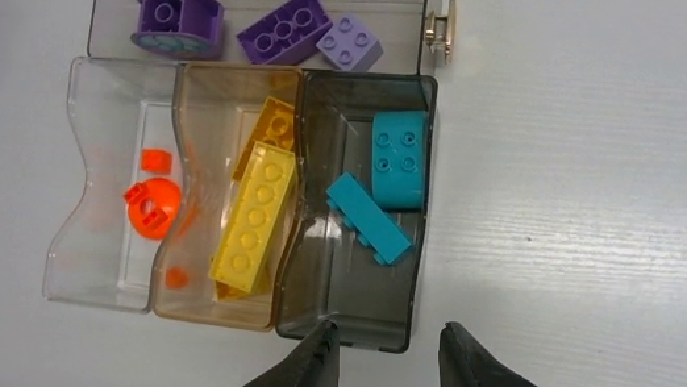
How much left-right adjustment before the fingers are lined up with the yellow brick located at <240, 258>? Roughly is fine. About 98 millimeters to the left.
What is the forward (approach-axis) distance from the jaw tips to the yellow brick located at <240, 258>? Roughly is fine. Close to 143 millimeters.
